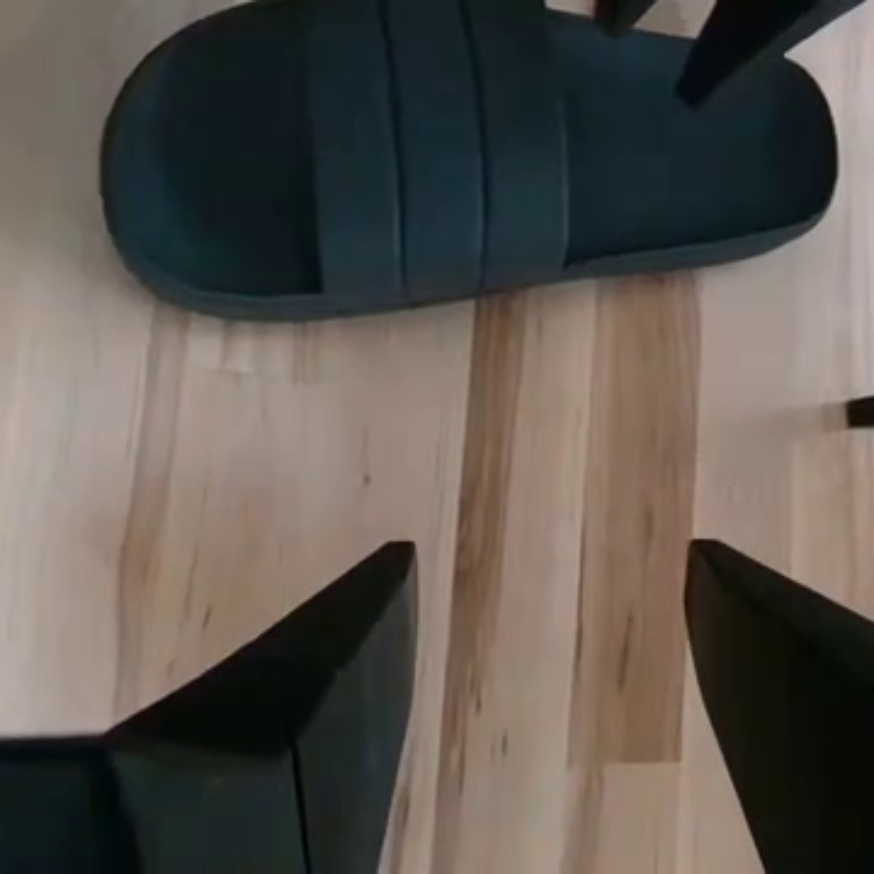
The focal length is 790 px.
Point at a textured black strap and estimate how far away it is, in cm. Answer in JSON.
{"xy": [353, 137], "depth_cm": 20.8}
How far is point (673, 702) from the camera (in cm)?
27.4
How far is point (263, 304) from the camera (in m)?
0.227
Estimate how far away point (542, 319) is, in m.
0.276
